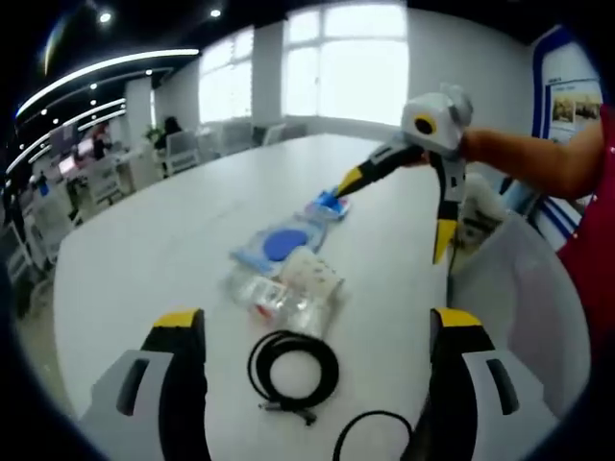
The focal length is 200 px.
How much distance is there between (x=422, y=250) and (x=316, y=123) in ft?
8.629

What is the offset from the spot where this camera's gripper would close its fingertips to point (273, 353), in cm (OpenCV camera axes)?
(-5.2, 11.6, 9.9)

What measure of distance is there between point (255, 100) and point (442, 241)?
11.650ft

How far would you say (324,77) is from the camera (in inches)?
86.45

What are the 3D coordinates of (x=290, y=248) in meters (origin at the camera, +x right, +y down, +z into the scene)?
(-0.050, 0.044, 0.404)

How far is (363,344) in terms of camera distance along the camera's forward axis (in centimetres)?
24.3

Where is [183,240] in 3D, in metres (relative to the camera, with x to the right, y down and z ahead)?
(-0.323, 0.035, 0.420)

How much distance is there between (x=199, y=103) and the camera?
3441 mm

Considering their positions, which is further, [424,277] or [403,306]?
[424,277]

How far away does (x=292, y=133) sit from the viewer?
2.647m

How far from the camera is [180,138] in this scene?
6.720 ft

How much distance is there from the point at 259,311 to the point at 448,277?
1.195ft

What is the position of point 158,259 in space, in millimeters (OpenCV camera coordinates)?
(-355, 76, 353)

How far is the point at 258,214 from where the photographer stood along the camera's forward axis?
534mm

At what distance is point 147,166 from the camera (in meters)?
2.054

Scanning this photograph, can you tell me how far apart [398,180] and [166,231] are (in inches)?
35.17

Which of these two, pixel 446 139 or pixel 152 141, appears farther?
pixel 152 141

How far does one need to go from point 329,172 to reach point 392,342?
29.24 inches

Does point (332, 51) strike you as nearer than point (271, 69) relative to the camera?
Yes

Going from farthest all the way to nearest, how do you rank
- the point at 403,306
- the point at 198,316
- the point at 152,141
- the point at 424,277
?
the point at 152,141, the point at 424,277, the point at 403,306, the point at 198,316

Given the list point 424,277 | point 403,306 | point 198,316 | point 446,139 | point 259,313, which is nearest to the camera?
point 198,316

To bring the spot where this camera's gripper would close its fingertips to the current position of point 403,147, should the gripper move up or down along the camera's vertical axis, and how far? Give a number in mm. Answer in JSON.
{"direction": "up", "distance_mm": 155}

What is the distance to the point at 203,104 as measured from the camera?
3389 millimetres

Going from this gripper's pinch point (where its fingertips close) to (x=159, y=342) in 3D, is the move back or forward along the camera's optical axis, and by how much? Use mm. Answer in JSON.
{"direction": "back", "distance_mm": 67}

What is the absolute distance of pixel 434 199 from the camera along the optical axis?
26.93 inches

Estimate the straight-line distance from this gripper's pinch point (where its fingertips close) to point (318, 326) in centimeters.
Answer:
15.5

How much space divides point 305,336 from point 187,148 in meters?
2.885
